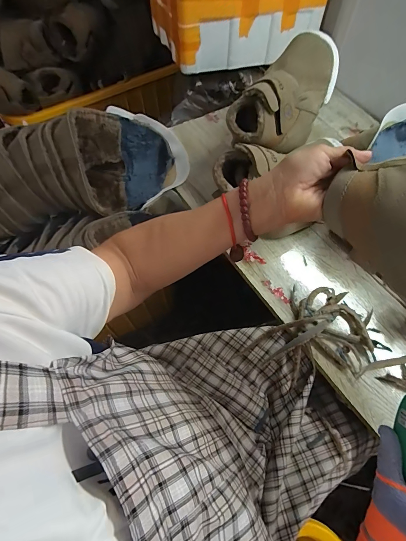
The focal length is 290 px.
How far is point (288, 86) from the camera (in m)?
0.522
